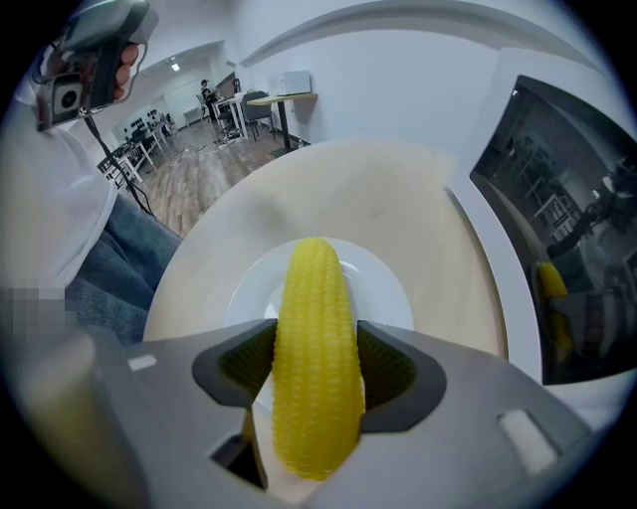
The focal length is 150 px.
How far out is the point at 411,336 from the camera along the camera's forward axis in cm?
6.9

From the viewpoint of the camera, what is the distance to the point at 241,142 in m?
2.211

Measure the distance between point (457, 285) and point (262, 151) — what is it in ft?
8.191

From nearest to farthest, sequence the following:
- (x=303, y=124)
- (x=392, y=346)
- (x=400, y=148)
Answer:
(x=392, y=346) → (x=400, y=148) → (x=303, y=124)

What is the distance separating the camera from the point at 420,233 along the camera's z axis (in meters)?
0.170

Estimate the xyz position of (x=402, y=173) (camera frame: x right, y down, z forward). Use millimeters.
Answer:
(157, -143, 242)

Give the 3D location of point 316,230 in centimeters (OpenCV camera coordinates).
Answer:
(-0.3, -2.3, 17.3)

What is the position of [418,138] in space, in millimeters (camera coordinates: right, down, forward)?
(676, -754, 766)

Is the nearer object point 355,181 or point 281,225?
point 281,225

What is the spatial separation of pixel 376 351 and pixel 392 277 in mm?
71

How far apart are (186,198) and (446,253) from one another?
2288 millimetres

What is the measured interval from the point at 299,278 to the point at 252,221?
118 millimetres

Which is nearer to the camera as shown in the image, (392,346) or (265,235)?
(392,346)

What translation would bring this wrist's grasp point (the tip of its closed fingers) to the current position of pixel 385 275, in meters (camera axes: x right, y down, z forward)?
(0.069, -0.029, 0.023)

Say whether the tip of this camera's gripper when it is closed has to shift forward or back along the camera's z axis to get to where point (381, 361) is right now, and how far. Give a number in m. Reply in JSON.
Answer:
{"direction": "back", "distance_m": 0.036}

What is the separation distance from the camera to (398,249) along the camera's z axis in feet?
0.520

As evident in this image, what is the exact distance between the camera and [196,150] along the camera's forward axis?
2380 millimetres

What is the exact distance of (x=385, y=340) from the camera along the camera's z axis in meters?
0.072

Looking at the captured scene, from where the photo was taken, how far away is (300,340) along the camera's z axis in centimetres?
8.9

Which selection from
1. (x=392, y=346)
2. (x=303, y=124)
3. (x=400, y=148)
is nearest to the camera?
(x=392, y=346)

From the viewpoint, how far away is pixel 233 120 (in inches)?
94.28

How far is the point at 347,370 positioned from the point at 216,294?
138mm

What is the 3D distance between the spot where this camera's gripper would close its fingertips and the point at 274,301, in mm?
38

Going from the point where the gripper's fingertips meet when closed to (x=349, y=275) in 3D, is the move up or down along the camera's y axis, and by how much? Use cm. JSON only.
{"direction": "up", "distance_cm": 2.8}

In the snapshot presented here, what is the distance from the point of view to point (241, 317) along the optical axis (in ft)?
0.371

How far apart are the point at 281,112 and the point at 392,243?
199.7cm
